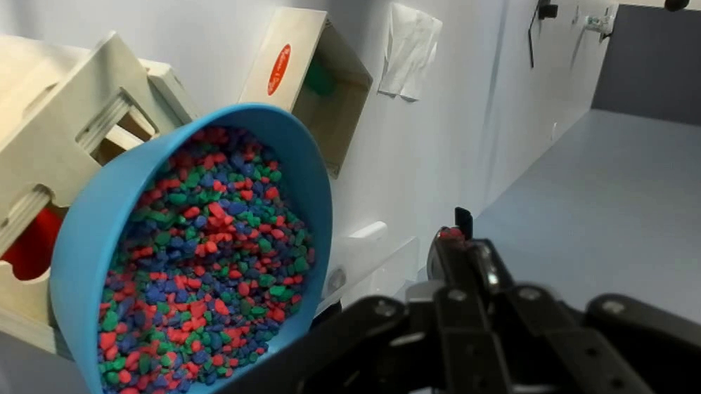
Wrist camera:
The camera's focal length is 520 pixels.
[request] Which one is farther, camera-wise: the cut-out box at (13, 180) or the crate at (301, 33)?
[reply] The crate.
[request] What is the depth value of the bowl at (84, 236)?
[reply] 20.0 cm.
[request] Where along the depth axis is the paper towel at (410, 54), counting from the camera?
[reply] 82.0 cm.
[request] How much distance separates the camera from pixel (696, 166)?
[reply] 228.8 cm.
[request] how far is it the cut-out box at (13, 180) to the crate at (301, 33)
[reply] 33.6 cm.
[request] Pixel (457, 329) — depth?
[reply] 10.5 cm.
